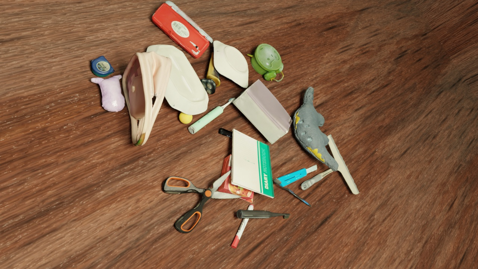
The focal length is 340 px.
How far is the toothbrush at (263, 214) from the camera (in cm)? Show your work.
Edges: (236, 214), (289, 214)
True size across the line of sight ≈ 16.5 cm
Size in the image = 289 - 236 = 53 px
Depth = focal length * true size / size in the image = 340 * 16.5 / 53 = 105.8 cm
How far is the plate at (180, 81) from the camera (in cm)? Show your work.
Edges: (160, 44), (196, 114)
True size across the line of sight ≈ 24.4 cm
Size in the image = sqrt((196 - 160)^2 + (114 - 44)^2) = 79 px
Depth = focal length * true size / size in the image = 340 * 24.4 / 79 = 105.0 cm
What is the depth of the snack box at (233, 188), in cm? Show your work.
Edges: (225, 157), (252, 202)
True size across the line of sight ≈ 16.3 cm
Size in the image = sqrt((252 - 225)^2 + (202 - 157)^2) = 52 px
Depth = focal length * true size / size in the image = 340 * 16.3 / 52 = 106.6 cm
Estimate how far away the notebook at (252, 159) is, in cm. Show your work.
Edges: (233, 129), (273, 197)
True size across the line of sight ≈ 24.7 cm
Size in the image = sqrt((273 - 233)^2 + (197 - 129)^2) = 79 px
Depth = focal length * true size / size in the image = 340 * 24.7 / 79 = 106.3 cm
